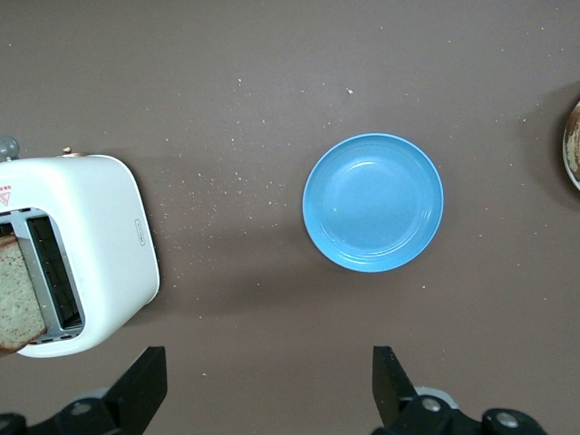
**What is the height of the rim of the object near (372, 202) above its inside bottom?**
roughly 17 millimeters

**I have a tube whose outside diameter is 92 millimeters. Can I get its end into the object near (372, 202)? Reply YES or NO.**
YES

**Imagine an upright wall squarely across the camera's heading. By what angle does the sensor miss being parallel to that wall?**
roughly 80 degrees

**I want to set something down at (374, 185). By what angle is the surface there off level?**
roughly 2 degrees

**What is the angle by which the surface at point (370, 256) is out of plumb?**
roughly 67 degrees

